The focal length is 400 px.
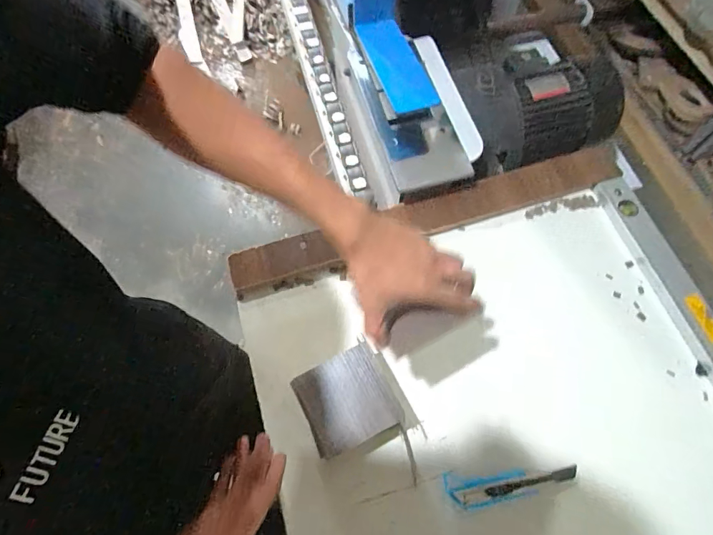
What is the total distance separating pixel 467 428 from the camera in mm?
596

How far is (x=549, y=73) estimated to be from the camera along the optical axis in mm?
871

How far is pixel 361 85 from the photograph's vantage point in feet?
2.776

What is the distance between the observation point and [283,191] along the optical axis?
41.1 cm

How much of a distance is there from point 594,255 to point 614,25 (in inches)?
78.05

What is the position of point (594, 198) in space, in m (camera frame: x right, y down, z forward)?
(0.424, -0.123, 0.717)

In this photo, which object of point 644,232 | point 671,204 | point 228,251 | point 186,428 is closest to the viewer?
point 186,428

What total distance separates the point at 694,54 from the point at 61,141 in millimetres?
2778

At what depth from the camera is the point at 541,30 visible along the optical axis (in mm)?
1228

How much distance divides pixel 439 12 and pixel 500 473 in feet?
3.071

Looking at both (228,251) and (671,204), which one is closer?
(228,251)

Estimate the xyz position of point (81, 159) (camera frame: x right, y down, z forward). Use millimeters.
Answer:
(-1219, -480, 1782)

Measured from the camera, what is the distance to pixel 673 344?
0.624 metres

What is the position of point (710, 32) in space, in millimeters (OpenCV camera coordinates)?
(1391, -924, 1582)

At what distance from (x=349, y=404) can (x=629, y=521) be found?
39.0 centimetres

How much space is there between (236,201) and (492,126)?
44.90 inches

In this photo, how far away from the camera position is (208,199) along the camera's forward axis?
1.681m

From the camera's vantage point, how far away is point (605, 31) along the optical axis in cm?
203.8

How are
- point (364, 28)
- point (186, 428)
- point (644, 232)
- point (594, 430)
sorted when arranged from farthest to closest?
point (364, 28) > point (644, 232) > point (594, 430) > point (186, 428)

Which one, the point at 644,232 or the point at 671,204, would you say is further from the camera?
the point at 671,204

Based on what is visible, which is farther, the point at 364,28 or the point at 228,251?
the point at 228,251

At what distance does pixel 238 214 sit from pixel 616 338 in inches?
54.04

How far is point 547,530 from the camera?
20.88 inches
